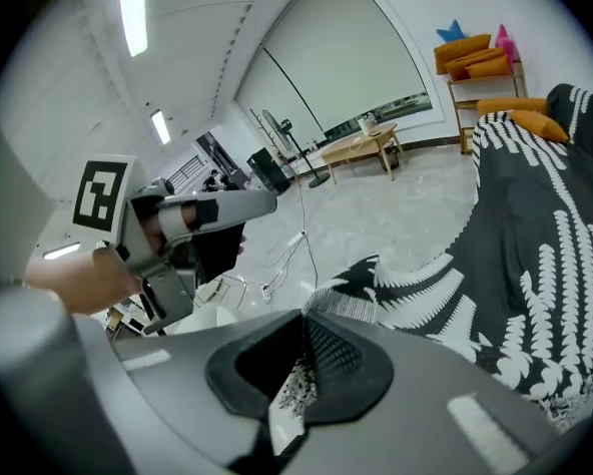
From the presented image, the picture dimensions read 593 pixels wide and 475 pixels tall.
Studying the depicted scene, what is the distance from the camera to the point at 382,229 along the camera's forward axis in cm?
91.8

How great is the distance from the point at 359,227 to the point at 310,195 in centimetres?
120.3

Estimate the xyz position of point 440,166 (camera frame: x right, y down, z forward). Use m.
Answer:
(1.250, -0.629, 0.922)

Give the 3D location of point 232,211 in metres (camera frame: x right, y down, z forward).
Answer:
(-0.056, -0.022, 0.126)

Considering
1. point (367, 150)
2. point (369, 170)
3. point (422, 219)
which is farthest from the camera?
point (369, 170)

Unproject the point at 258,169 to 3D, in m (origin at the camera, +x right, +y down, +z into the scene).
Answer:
(-0.764, -1.355, 2.851)

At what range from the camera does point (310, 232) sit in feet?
4.63

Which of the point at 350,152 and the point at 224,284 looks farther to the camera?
the point at 224,284

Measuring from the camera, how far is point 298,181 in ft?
9.65

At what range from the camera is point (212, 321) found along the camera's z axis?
84.3 centimetres

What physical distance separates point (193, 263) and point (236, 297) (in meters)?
1.40

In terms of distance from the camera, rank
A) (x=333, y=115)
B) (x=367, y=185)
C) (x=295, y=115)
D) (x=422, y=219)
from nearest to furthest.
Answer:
(x=422, y=219)
(x=367, y=185)
(x=333, y=115)
(x=295, y=115)

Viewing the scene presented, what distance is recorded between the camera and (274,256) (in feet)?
4.89

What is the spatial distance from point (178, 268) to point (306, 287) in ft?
3.00

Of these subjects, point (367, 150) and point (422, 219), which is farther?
point (367, 150)

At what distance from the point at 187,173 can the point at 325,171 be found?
4.98 m

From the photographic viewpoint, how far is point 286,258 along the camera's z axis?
134.1 cm

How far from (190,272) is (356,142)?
153.6 centimetres

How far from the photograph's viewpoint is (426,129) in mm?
1074

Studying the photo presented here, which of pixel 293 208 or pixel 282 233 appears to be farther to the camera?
pixel 293 208

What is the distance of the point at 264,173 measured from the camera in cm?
286.5

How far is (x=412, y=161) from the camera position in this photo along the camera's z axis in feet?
4.01

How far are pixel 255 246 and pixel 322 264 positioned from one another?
3.760 feet
